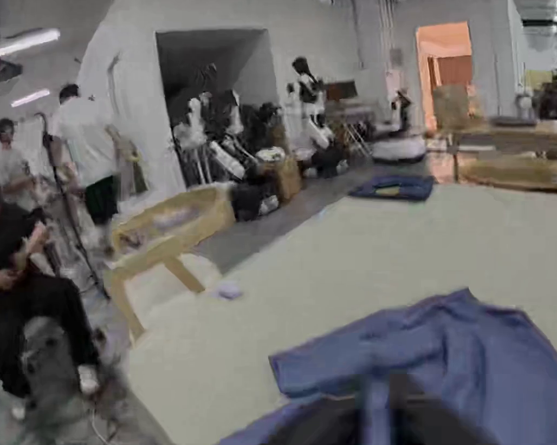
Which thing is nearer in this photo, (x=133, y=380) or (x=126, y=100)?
(x=133, y=380)

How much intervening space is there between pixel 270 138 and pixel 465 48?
4.137 m

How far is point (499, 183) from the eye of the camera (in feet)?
4.192

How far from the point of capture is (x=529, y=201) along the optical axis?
73.1 centimetres

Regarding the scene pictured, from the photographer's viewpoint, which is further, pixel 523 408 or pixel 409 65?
pixel 409 65

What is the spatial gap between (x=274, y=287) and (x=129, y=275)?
1.322 ft

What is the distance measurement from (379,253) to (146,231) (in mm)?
975

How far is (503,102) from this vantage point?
441.4cm

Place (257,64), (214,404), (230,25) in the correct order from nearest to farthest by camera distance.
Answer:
(214,404)
(230,25)
(257,64)

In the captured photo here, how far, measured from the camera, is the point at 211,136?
2885 mm

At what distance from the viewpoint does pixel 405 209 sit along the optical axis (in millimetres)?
861

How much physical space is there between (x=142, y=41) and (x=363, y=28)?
13.367 feet

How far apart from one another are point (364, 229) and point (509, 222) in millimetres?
393

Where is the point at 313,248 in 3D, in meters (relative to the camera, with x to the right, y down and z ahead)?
(0.086, 0.064, 0.766)

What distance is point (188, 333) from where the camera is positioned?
56.4cm

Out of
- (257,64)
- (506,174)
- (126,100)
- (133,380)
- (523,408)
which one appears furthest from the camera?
(257,64)

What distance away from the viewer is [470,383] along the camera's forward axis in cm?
29.3

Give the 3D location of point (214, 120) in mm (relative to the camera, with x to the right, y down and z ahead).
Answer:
(-638, -945, 2854)

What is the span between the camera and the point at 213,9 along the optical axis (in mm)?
3734

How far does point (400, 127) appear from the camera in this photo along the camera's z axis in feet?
11.386

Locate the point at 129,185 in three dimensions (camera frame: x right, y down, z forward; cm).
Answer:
(-190.9, -46.5, 371.4)

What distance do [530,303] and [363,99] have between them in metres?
6.008
